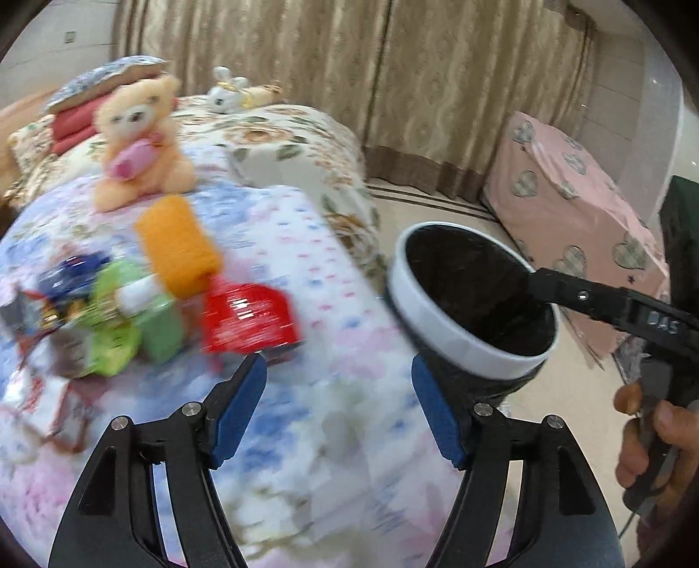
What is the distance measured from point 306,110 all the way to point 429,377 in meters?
1.036

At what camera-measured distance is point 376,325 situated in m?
0.220

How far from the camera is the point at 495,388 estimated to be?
0.192m

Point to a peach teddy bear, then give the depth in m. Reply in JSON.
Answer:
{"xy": [140, 140], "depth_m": 0.257}

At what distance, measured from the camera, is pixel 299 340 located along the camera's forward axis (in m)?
0.165

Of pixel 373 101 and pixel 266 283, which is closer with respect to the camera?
pixel 266 283

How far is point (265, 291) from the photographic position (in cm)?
17.4

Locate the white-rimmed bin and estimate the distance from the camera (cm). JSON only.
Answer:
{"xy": [463, 337], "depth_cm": 17.9}

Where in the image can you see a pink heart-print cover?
(577,206)

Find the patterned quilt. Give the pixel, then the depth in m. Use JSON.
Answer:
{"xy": [306, 245], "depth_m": 0.287}

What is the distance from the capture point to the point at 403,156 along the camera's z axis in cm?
160.8

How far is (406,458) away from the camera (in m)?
0.143

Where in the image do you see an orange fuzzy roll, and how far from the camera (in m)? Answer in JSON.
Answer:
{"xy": [179, 245], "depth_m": 0.176}

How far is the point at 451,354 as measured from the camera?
0.192m

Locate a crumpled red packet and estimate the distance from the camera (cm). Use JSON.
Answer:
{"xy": [249, 319], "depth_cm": 15.5}

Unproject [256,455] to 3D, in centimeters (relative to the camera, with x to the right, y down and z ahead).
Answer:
(-4.8, 10.1, 13.4)

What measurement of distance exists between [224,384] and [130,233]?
0.305 m

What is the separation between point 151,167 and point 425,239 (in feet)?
1.289

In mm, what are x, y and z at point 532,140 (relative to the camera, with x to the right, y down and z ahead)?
(1213, -911, 1151)

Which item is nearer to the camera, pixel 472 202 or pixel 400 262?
pixel 400 262

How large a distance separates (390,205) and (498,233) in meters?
0.765

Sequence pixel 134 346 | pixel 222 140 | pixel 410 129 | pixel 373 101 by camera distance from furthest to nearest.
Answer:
1. pixel 410 129
2. pixel 373 101
3. pixel 222 140
4. pixel 134 346

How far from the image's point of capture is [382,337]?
21.1cm
